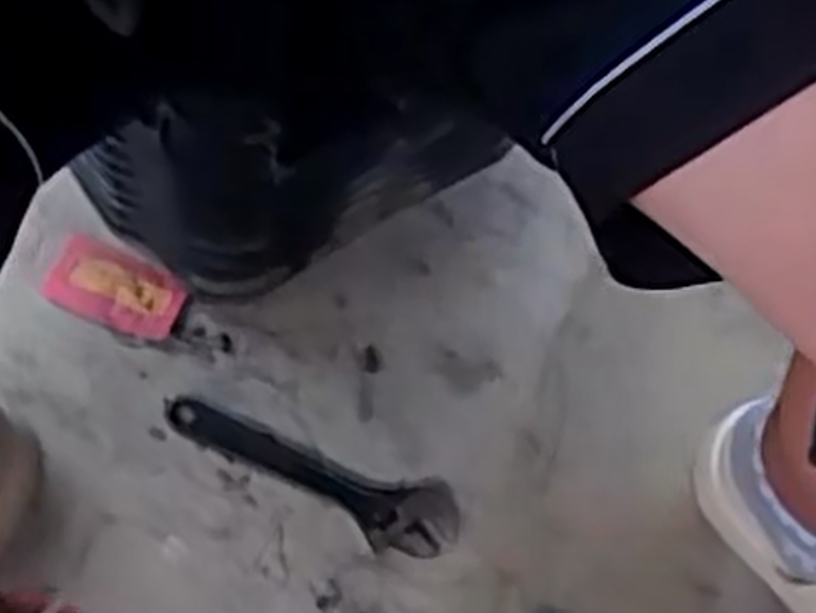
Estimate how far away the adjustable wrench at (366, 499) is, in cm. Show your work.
Opposite edges: (167, 422), (460, 522)
Actual span across the view ≈ 19.6 cm
Apparent span = √((460 - 167)² + (522 - 422)²) = 310 px
Focal length ≈ 1290 px
Distance from the camera = focal length × actual span / apparent span = 1290 × 19.6 / 310 = 81.6 cm
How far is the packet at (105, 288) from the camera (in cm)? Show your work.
Opposite edges: (54, 261), (179, 319)
Actual span across the view ≈ 9.1 cm
Apparent span = √((179 - 54)² + (319 - 261)²) = 138 px
Distance from the camera = focal length × actual span / apparent span = 1290 × 9.1 / 138 = 85.1 cm
